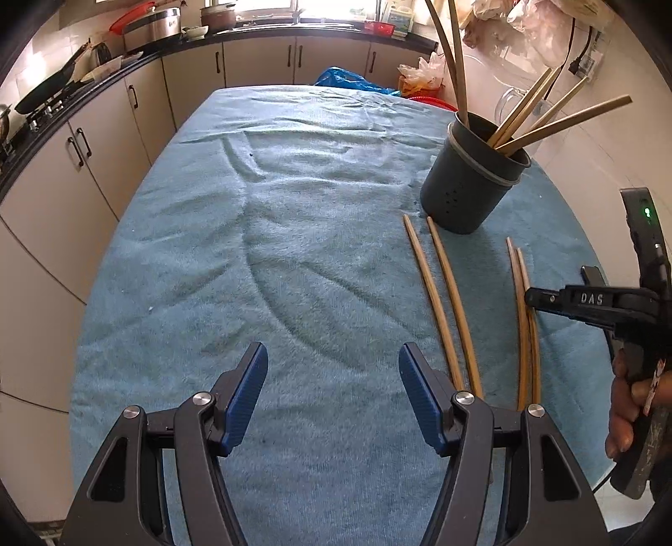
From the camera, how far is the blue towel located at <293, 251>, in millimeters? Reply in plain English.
The z-distance from the camera to the blue towel located at <293, 251> is 197 millimeters.
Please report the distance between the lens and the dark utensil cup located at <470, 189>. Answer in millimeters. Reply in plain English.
The dark utensil cup located at <470, 189> appears at a camera distance of 189 millimeters.
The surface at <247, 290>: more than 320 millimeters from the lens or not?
no
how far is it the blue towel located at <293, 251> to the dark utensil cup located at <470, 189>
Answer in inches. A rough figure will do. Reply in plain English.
The estimated distance from the dark utensil cup located at <470, 189> to the blue towel located at <293, 251> is 6 inches.
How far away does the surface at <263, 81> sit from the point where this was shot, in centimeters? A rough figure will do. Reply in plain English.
The surface at <263, 81> is at a depth of 101 centimeters.
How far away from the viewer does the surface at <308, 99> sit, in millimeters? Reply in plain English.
Relative to the camera, the surface at <308, 99> sits at a depth of 359 millimeters.
